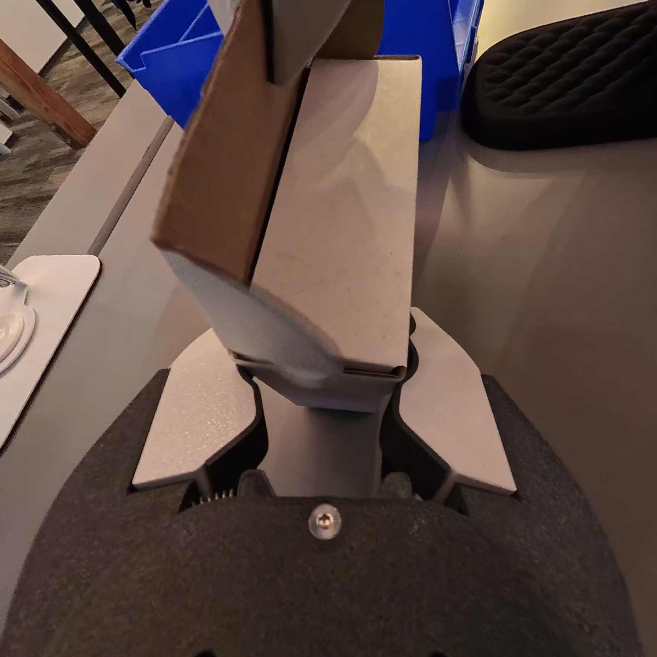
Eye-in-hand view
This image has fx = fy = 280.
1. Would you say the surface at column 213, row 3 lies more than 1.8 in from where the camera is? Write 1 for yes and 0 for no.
1
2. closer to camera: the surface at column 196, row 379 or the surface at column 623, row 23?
The surface at column 196, row 379.
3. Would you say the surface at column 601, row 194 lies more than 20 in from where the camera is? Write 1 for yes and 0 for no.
0
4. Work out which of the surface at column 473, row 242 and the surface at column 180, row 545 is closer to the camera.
The surface at column 180, row 545.
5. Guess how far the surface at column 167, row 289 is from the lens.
10.5 in.
